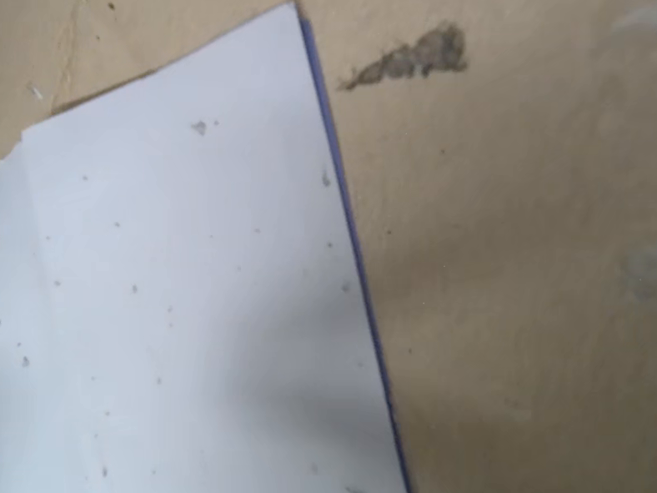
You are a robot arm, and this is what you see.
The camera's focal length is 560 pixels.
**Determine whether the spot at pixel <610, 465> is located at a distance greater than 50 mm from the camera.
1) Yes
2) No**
1)

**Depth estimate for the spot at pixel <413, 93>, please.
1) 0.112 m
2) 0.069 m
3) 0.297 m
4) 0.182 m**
1)

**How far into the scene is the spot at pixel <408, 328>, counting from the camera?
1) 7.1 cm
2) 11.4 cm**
2)

